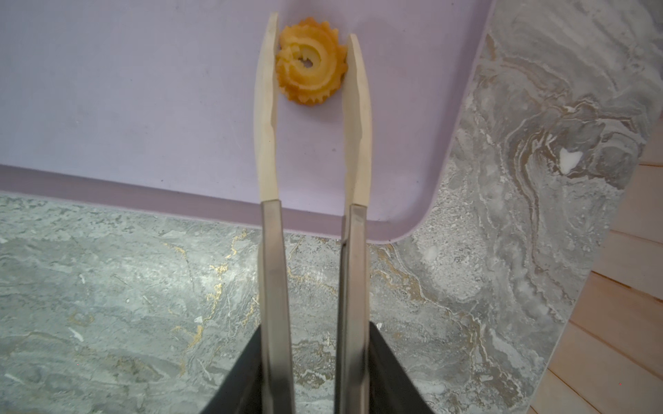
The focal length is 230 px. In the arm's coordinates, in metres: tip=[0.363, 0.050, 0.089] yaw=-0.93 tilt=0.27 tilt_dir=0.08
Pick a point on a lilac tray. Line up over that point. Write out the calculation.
Lilac tray: pixel (127, 79)
Where the gripper would land: (330, 338)
Error right in the picture ≈ -0.098 m
Error up in the picture ≈ 0.102 m
Picture right, in the arm's axes = (cos(yaw), sin(yaw)) = (cos(-0.93), sin(-0.93)) = (0.598, -0.802)
Picture up, in the arm's axes = (-sin(yaw), cos(yaw)) = (0.802, 0.598)
Move = error right × picture right + error up × picture up = -0.098 × (0.598, -0.802) + 0.102 × (0.802, 0.598) = (0.023, 0.140) m
New position = tip + move = (0.363, 0.050) + (0.023, 0.140) = (0.386, 0.190) m
Length of the move = √(0.023² + 0.140²) = 0.142 m
Already lined up (within 0.02 m)? 0.142 ≥ 0.02, so no
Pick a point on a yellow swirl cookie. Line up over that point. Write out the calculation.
Yellow swirl cookie: pixel (311, 66)
Where the gripper would land: (330, 338)
Error right in the picture ≈ -0.001 m
Error up in the picture ≈ 0.109 m
Picture right, in the arm's axes = (cos(yaw), sin(yaw)) = (cos(-0.93), sin(-0.93)) = (0.598, -0.802)
Picture up, in the arm's axes = (-sin(yaw), cos(yaw)) = (0.802, 0.598)
Move = error right × picture right + error up × picture up = -0.001 × (0.598, -0.802) + 0.109 × (0.802, 0.598) = (0.087, 0.066) m
New position = tip + move = (0.363, 0.050) + (0.087, 0.066) = (0.450, 0.116) m
Length of the move = √(0.087² + 0.066²) = 0.109 m
Already lined up (within 0.02 m)? 0.109 ≥ 0.02, so no
